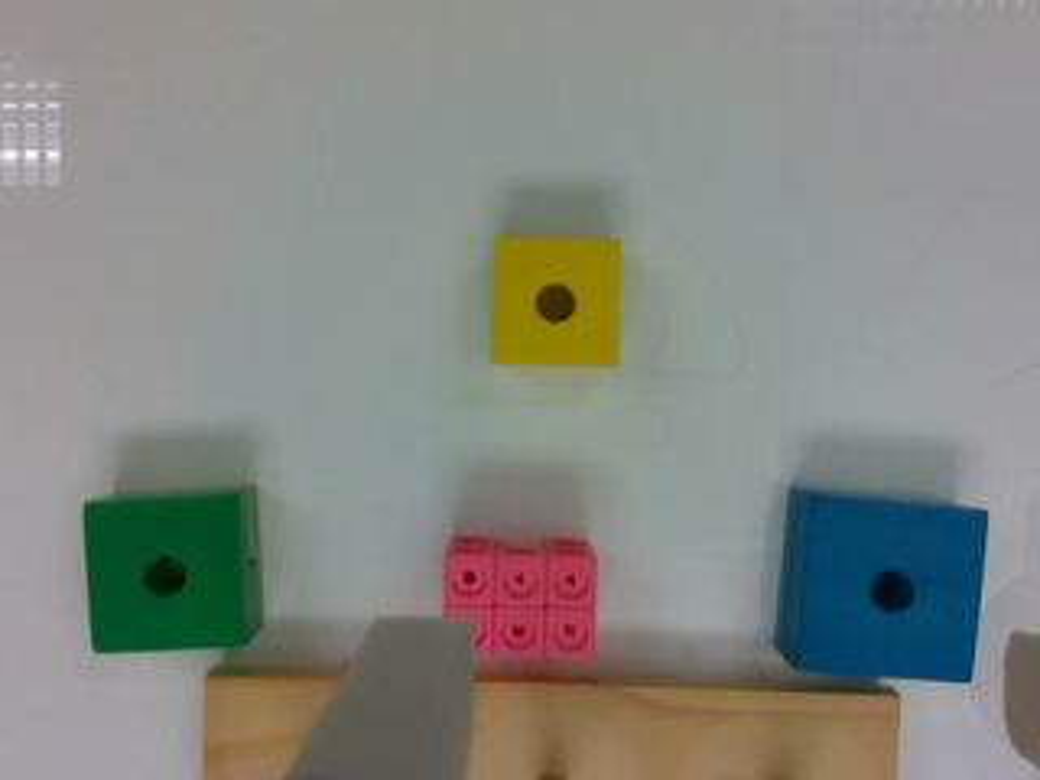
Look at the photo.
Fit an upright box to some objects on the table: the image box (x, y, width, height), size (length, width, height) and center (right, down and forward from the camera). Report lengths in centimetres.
pink toy brick: [543, 540, 55, 71], [2.1, 1.9, 3.7], [1.9, 7.2, 39.9] cm
pink toy brick: [494, 546, 52, 62], [2.1, 1.7, 3.6], [0.0, 7.2, 39.9] cm
pink toy brick: [442, 536, 55, 72], [2.2, 1.9, 3.5], [-1.9, 7.2, 39.9] cm
yellow block: [494, 237, 127, 130], [4.9, 4.8, 2.8], [1.5, -3.5, 39.9] cm
blue block: [777, 491, 211, 191], [7.3, 6.9, 2.6], [14.3, 7.7, 40.5] cm
green block: [84, 488, 179, 165], [6.3, 6.0, 2.8], [-13.5, 7.0, 40.1] cm

